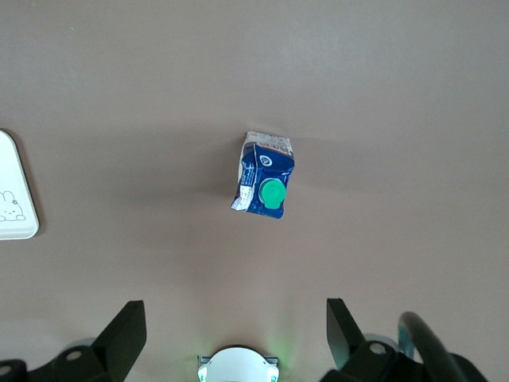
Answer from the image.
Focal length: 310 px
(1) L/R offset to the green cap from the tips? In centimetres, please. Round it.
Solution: right: 2
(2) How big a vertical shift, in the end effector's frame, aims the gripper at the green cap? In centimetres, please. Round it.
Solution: up: 4
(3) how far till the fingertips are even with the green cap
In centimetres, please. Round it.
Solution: 21
